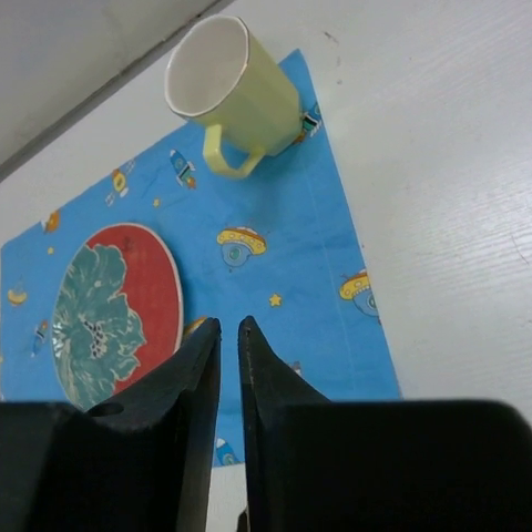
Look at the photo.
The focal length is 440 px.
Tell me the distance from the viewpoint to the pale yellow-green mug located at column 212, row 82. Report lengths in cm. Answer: 37 centimeters.
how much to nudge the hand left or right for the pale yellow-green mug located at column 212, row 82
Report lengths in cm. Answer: 2 centimeters left.
